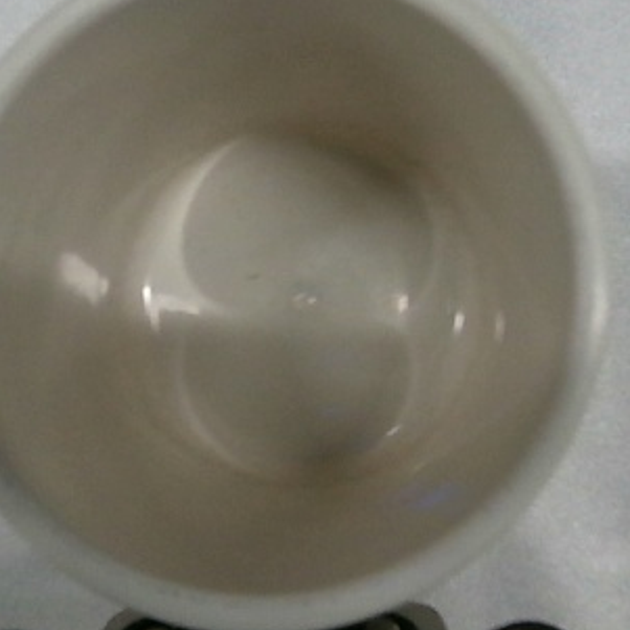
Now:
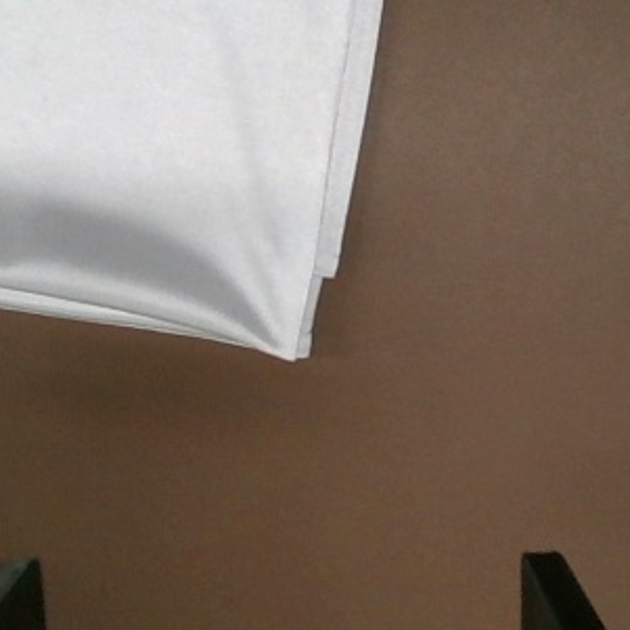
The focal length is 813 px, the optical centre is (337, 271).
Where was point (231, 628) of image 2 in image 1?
out of view
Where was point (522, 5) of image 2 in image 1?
out of view
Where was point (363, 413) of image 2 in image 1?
out of view
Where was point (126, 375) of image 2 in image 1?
out of view
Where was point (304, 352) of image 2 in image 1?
out of view
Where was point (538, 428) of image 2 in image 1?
out of view
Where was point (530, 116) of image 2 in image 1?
out of view
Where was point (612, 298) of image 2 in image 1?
out of view
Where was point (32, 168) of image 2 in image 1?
out of view
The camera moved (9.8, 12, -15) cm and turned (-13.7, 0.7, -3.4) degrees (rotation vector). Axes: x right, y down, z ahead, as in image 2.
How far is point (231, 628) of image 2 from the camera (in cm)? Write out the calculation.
Same point in image 1: out of view, so can't triangulate
Depth by eye: about 38.5 cm
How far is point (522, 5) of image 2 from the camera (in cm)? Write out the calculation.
Same point in image 1: out of view, so can't triangulate
Depth by eye: about 35.1 cm
